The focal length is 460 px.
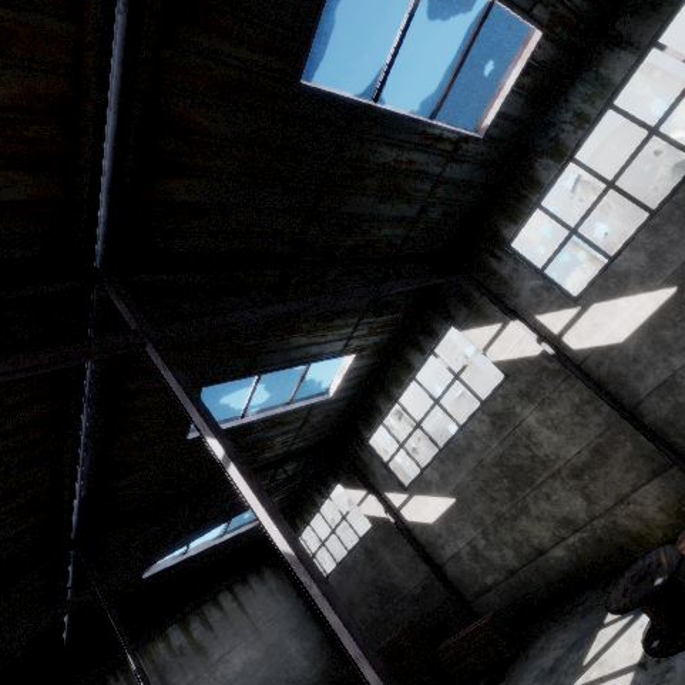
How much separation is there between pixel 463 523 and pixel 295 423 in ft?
18.8

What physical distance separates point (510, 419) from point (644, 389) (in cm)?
316

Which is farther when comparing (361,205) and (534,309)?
(534,309)

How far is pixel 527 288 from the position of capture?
1031 cm

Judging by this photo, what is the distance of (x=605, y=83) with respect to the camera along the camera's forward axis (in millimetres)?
8410

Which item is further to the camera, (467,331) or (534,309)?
(467,331)

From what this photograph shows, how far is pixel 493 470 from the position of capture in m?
12.0

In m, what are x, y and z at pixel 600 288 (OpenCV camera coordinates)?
(5.43, -1.13, 9.23)

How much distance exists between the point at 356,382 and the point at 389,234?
18.8 feet

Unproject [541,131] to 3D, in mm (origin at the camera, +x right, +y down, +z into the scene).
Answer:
(4236, -4446, 9383)

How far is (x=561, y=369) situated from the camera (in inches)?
400

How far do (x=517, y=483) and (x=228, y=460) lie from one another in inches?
359

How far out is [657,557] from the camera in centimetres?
729

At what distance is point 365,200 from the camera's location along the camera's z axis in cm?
828

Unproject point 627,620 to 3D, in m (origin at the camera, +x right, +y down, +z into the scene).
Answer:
(5.32, 5.17, 8.16)

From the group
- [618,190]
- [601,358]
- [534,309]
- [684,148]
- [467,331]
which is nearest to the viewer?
[684,148]

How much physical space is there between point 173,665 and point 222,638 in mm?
1864

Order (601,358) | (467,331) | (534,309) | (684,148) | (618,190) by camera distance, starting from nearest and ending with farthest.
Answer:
(684,148) < (618,190) < (601,358) < (534,309) < (467,331)

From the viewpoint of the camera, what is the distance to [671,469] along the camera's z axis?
901 centimetres

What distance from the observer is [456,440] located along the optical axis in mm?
12647

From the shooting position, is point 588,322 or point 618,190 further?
point 588,322

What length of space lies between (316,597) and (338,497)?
4232cm

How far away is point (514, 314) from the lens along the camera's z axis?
10.6 metres
